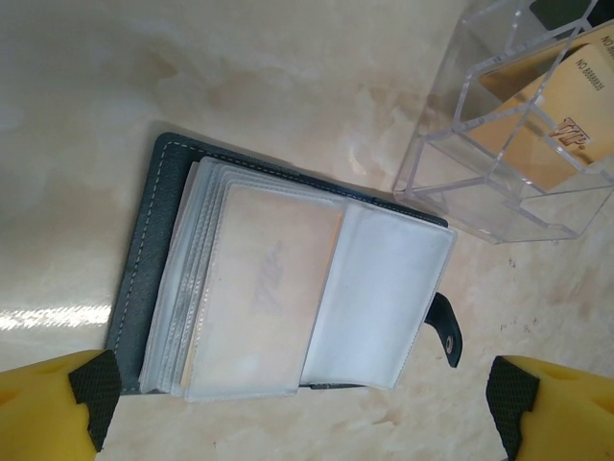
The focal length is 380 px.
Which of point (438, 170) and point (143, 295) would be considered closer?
point (143, 295)

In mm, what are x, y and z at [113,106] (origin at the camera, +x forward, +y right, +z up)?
(124, -62, 42)

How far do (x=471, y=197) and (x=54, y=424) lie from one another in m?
0.222

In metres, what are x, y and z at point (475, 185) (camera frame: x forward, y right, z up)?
(0.224, 0.104, 0.029)

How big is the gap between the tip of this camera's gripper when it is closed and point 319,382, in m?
0.104

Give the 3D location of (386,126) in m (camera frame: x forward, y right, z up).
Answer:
(0.180, 0.041, 0.051)

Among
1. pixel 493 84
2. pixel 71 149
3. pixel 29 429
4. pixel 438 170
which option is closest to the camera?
pixel 29 429

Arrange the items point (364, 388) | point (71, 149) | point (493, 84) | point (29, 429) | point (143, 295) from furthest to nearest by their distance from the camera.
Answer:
point (364, 388) > point (493, 84) > point (143, 295) > point (71, 149) > point (29, 429)

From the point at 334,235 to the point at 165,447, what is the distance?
0.401 ft

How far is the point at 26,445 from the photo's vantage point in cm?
6.5

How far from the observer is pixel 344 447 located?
23.3cm

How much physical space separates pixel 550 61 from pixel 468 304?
0.516ft

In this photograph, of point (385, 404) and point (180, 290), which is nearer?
point (180, 290)

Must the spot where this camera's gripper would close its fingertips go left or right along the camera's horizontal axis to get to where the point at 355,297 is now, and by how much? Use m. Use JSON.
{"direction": "right", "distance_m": 0.026}

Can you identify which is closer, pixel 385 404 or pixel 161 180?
pixel 161 180

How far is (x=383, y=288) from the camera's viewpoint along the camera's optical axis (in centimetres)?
19.0

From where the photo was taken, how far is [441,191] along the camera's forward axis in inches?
8.32

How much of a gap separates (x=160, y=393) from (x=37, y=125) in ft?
0.363

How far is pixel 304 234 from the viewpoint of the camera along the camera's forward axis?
0.159 metres

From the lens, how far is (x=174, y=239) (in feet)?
0.459

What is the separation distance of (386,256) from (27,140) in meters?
0.150

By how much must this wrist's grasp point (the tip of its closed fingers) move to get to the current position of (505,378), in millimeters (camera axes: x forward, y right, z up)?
(-7, 47, 0)

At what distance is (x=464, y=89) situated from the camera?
196 mm

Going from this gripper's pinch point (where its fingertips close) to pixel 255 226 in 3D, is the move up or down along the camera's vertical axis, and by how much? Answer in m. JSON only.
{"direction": "up", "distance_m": 0.037}

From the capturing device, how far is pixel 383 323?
7.78 inches

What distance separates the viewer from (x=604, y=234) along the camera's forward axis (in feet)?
1.083

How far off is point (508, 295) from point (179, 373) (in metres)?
0.239
